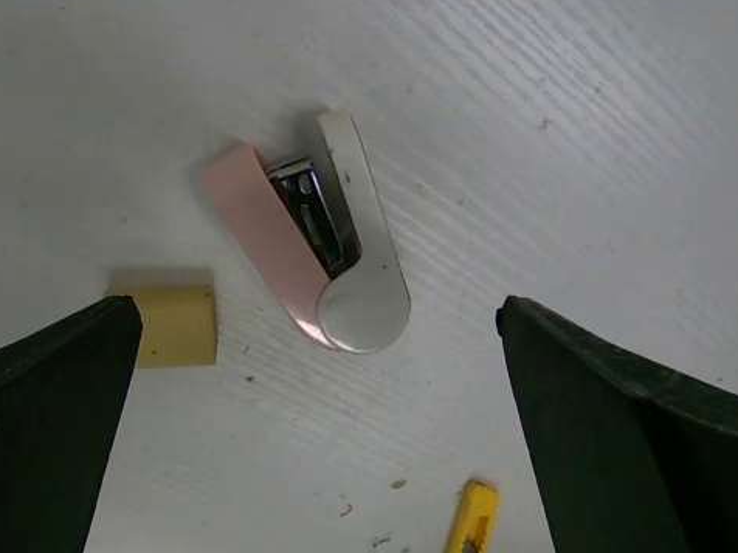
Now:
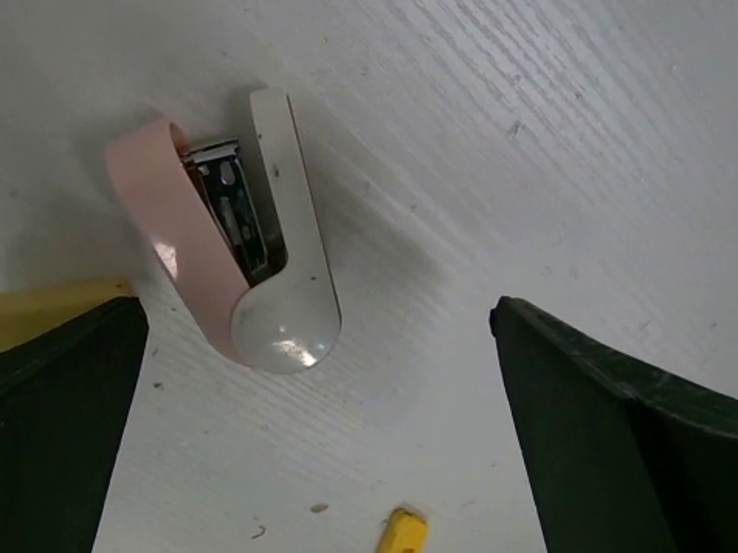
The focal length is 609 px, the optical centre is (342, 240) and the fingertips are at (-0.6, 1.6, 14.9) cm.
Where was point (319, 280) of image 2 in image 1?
[389, 268]
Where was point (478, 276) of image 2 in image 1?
[524, 259]
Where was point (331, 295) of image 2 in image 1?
[400, 280]
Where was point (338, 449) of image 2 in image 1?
[413, 428]
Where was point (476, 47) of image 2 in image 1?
[503, 57]
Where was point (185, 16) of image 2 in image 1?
[257, 58]
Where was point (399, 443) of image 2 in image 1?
[466, 418]
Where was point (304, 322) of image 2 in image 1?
[379, 307]
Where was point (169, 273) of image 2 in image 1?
[258, 274]
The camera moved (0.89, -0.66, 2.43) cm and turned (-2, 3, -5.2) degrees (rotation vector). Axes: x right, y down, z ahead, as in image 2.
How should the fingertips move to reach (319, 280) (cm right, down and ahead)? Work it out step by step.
Same point in image 1: (389, 268)
Lens distortion: small
Corrected for the turn = (389, 268) rotated by (2, -3, 5.2) degrees = (355, 249)
Disparity in x = 355 - 319 = 36 px
Pixels from centre = 355 - 342 = 13 px
Depth = (focal length * move right - pixels from centre * move ahead) / disparity = (609 * 0.89 - 13 * 2.43) / 36 = (542.01 - 31.59) / 36 = 510.42 / 36 = 14.2 cm
Right of the camera = (x - centre x) * depth / focal length = (319 - 342) * 14.2 / 609 = -0.5 cm
Down from the camera = (y - centre y) * depth / focal length = (280 - 240) * 14.2 / 609 = 0.9 cm
Offset = (right, down, depth) - fingertips = (-0.5, 0.9, 14.2) - (-0.6, 1.6, 14.9) = (0.1, -0.7, -0.7) cm
If I closed now, would that point be between the fingertips? maybe
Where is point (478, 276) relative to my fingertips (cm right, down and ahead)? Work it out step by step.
Same point in image 1: (524, 259)
Lens distortion: small
Corrected for the turn = (524, 259) rotated by (2, -3, 5.2) degrees = (488, 252)
Disparity in y = 252 - 276 = -24 px
Pixels from centre = 252 - 240 = 12 px
Depth = (focal length * move down - pixels from centre * move ahead) / disparity = (609 * (-0.66) - 12 * 2.43) / (-24) = (-401.94 - 29.16) / (-24) = -431.1 / (-24) = 18.0 cm
Right of the camera = (x - centre x) * depth / focal length = (478 - 342) * 18.0 / 609 = 4.0 cm
Down from the camera = (y - centre y) * depth / focal length = (276 - 240) * 18.0 / 609 = 1.1 cm
Offset = (right, down, depth) - fingertips = (4.0, 1.1, 18.0) - (-0.6, 1.6, 14.9) = (4.6, -0.5, 3.1) cm
If I closed now, would that point be between the fingertips? no
